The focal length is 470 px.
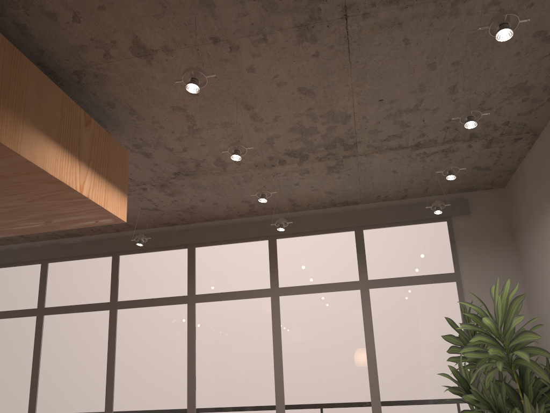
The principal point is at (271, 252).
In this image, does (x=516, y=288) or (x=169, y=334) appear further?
(x=169, y=334)

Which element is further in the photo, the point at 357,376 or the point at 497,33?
the point at 357,376

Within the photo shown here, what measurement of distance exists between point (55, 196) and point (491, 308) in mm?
4272

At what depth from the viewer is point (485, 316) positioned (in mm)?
3455

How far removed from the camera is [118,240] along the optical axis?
6.04 meters

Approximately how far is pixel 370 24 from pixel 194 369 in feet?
13.3

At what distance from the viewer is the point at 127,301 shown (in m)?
5.84

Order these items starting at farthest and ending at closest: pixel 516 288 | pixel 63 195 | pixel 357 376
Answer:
pixel 357 376 → pixel 516 288 → pixel 63 195

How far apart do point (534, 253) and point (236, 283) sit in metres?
3.14

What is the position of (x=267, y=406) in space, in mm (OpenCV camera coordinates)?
(-43, 1681, 5175)

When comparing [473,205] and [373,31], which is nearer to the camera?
[373,31]

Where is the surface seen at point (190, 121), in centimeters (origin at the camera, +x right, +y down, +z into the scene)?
(-63, -101, 366)

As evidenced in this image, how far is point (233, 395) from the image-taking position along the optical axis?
208 inches

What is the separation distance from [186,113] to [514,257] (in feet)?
12.2

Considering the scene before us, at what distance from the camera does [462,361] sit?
457 cm

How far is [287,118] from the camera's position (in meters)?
3.69

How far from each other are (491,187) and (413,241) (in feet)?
3.36

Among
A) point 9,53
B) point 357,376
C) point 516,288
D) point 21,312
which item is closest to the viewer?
point 9,53

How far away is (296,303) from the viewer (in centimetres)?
540

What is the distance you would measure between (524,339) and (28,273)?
5.78 m

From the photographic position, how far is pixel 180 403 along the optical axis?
5384 mm

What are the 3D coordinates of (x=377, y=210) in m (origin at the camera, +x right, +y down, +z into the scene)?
(1.22, -0.48, 5.44)

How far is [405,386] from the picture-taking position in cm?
494
